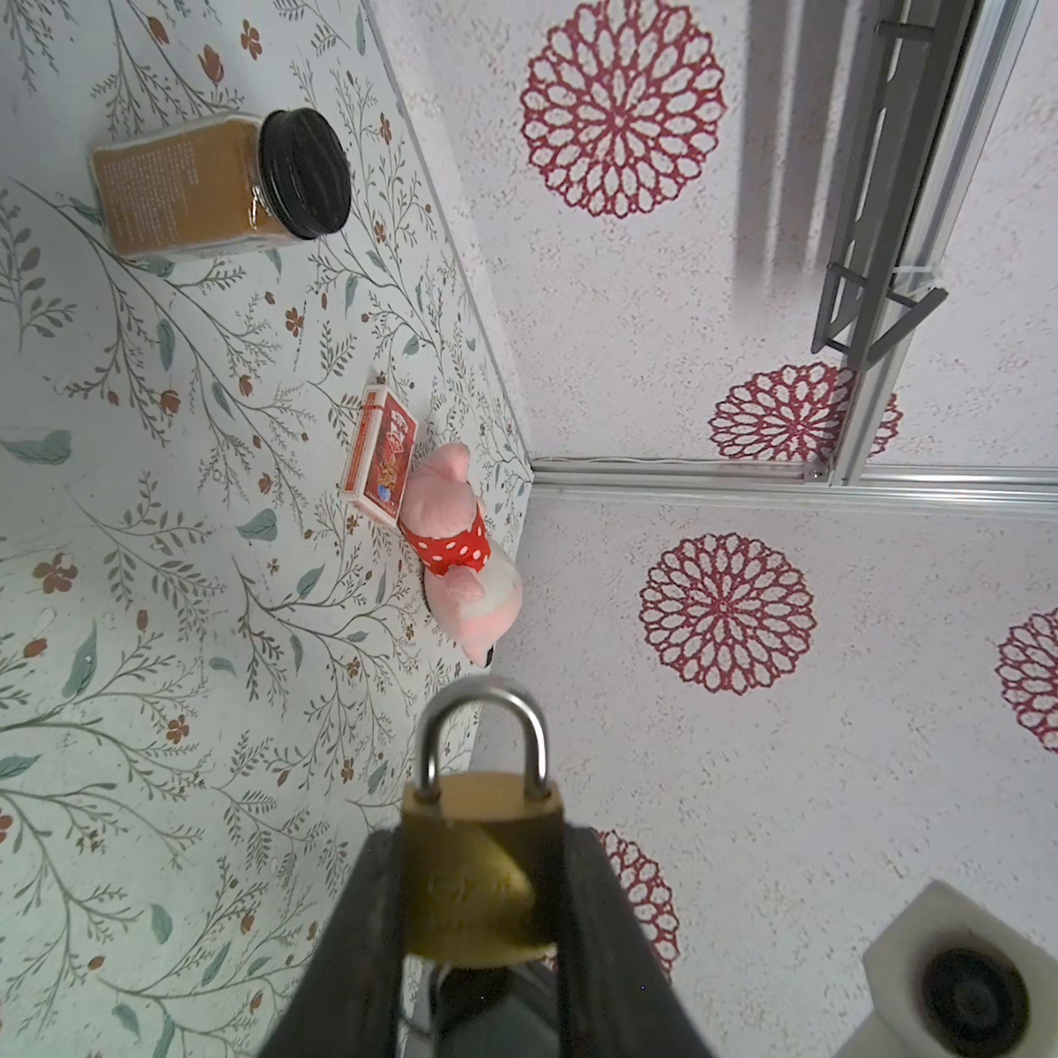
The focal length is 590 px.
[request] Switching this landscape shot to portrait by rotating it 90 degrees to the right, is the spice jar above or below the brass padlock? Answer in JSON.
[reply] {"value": "above"}
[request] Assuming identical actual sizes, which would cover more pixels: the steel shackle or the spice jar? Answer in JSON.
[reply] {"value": "the steel shackle"}
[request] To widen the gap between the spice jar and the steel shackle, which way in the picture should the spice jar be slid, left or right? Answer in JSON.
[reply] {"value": "left"}
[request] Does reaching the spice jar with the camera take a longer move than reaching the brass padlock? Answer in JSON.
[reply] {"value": "yes"}
